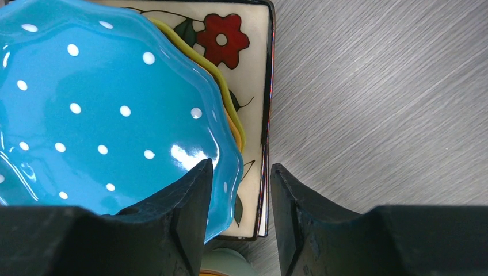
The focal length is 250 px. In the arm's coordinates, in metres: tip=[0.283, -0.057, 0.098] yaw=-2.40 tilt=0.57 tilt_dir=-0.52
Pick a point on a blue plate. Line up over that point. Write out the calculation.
Blue plate: pixel (112, 115)
Where the gripper would land: (243, 161)
Gap right in the image ≈ -0.089 m
Gap up in the image ≈ 0.026 m
Image right, in the arm's axes = (cos(yaw), sin(yaw)) = (cos(-2.40), sin(-2.40)) = (-0.737, -0.675)
Image up, in the arm's axes = (-sin(yaw), cos(yaw)) = (0.675, -0.737)
Move = gap right × image right + gap up × image up = -0.089 × (-0.737, -0.675) + 0.026 × (0.675, -0.737) = (0.083, 0.041) m
New position = tip + move = (0.283, -0.057) + (0.083, 0.041) = (0.366, -0.016) m
Distance to move = √(0.083² + 0.041²) = 0.093 m
Lined up before the move (within 0.02 m)? 0.093 ≥ 0.02, so no
